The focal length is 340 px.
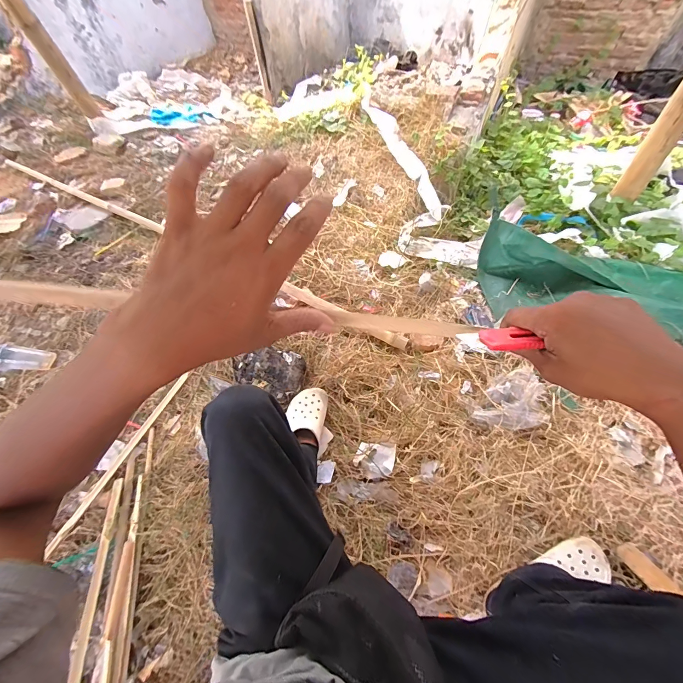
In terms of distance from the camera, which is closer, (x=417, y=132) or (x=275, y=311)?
(x=275, y=311)

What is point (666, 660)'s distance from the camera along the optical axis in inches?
13.27

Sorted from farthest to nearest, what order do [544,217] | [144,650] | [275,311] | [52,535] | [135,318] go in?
[544,217], [52,535], [144,650], [275,311], [135,318]

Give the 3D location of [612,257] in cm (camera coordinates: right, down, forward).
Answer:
(92.9, -28.8, 115.0)

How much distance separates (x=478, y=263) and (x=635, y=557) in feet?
2.898

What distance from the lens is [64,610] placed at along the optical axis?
0.240 metres

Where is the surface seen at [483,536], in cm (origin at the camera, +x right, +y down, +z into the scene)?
(31.6, 43.2, 74.5)

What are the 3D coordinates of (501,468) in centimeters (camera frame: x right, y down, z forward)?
(38.1, 30.3, 79.8)

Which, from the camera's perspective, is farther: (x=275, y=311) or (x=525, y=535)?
(x=525, y=535)

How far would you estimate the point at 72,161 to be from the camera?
185.6 cm

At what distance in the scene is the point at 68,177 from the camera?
5.871 feet

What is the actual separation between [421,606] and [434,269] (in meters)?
0.956

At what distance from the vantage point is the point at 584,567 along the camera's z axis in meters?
0.658

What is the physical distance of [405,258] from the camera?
4.092ft

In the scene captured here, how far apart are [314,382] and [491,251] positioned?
0.760 metres

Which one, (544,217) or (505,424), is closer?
(505,424)

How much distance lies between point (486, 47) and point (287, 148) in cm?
108.6

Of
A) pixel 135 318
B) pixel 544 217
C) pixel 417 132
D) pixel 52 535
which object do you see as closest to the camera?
pixel 135 318

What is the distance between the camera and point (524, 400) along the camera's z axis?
85.4 centimetres

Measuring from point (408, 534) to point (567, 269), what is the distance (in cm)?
93.0

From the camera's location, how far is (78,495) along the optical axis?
0.874 m

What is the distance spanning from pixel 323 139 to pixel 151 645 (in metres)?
1.981

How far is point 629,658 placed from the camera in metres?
0.363
